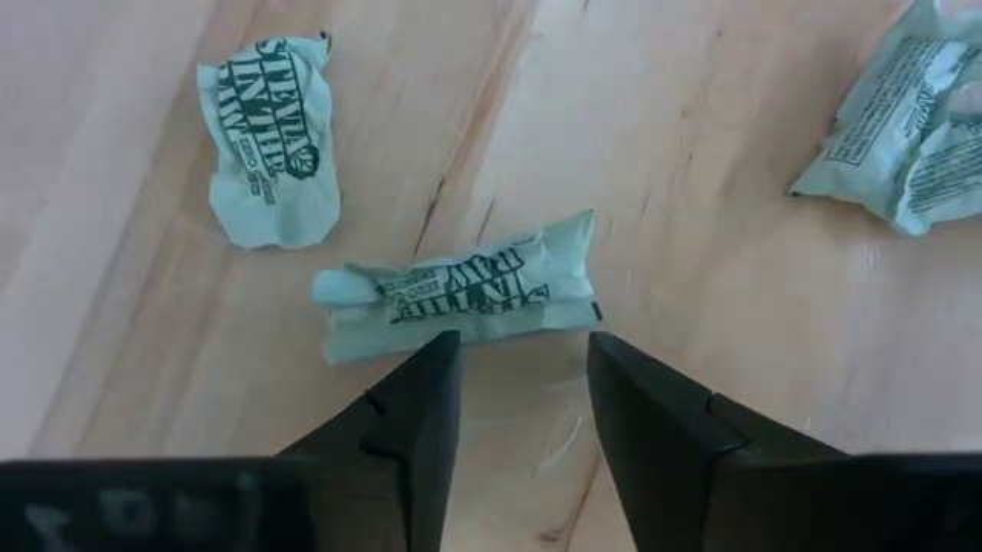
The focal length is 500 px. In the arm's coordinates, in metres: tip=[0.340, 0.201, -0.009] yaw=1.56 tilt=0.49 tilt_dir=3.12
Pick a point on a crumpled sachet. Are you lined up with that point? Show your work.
Crumpled sachet: pixel (459, 289)
Where the gripper would land: (537, 357)
Offset right in the picture ≈ -0.017 m
Offset up in the picture ≈ 0.014 m
Picture right, in the arm's axes = (cos(yaw), sin(yaw)) = (cos(1.56), sin(1.56)) = (0.011, 1.000)
Picture up, in the arm's axes = (-sin(yaw), cos(yaw)) = (-1.000, 0.011)
Move = offset right × picture right + offset up × picture up = -0.017 × (0.011, 1.000) + 0.014 × (-1.000, 0.011) = (-0.014, -0.017) m
New position = tip + move = (0.340, 0.201) + (-0.014, -0.017) = (0.326, 0.184) m
Length of the move = √((-0.014)² + (-0.017)²) = 0.022 m
Lined up (within 0.02 m)? 0.022 ≥ 0.02, so no
